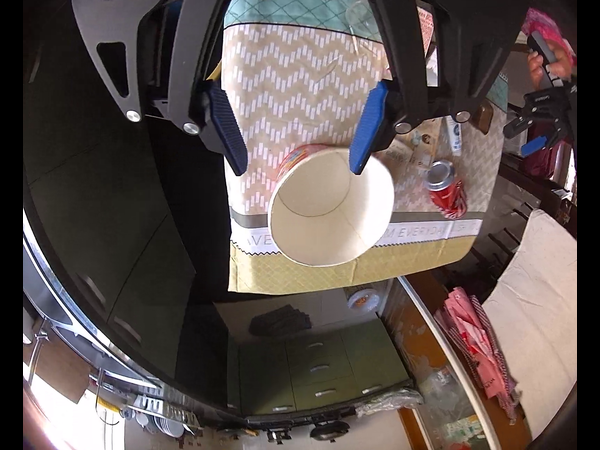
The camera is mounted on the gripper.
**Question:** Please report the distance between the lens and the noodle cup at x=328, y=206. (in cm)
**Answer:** approximately 31.1 cm

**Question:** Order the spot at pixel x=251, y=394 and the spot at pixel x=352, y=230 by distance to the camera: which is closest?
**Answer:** the spot at pixel x=352, y=230

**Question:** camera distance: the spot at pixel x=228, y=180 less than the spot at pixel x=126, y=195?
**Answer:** yes

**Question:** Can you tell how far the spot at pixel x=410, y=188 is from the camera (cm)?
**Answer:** approximately 35.7 cm

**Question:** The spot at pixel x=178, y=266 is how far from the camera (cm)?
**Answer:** approximately 89.8 cm

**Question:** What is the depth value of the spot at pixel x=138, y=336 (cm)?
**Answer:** approximately 46.1 cm

